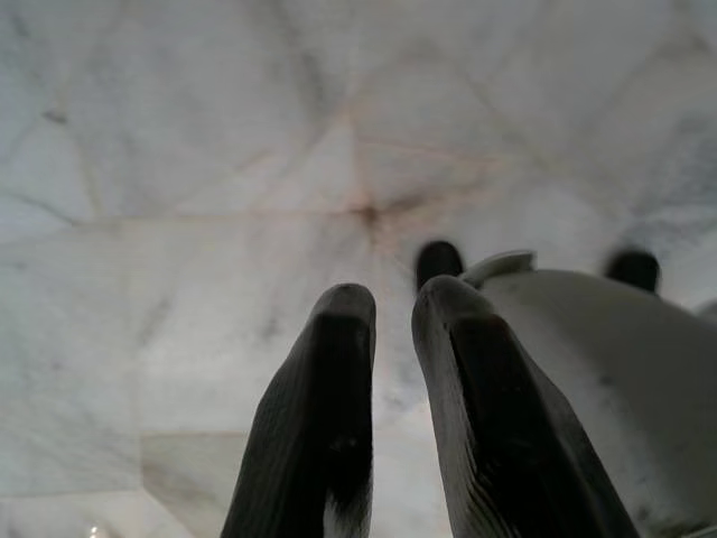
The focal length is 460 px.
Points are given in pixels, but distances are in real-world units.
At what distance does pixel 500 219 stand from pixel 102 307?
1.955ft

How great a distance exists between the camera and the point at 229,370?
67.5cm

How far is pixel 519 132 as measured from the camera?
616mm

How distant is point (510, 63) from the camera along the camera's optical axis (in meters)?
0.61

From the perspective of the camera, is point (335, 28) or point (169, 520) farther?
point (169, 520)

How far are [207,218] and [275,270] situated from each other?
122 millimetres

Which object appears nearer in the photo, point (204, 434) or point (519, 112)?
point (519, 112)

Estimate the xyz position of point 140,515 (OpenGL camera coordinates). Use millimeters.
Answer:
(-346, -389, -704)

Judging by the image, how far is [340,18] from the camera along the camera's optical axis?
2.017 feet

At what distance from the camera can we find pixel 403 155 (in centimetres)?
62.8

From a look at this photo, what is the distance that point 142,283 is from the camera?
0.67 meters

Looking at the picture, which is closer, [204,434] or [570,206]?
[570,206]

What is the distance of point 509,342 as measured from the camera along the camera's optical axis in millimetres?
70

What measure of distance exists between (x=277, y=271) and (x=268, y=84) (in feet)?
0.86

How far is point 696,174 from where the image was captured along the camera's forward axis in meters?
0.61

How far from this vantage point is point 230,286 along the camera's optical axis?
0.66m

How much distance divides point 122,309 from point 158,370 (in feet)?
0.34

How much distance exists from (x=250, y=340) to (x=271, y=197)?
0.691ft

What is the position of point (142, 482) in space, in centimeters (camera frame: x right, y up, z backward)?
(-34.0, -33.5, -69.9)

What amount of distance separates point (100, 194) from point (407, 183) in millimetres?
443

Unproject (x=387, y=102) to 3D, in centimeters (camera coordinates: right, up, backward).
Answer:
(3.5, 22.6, -62.2)
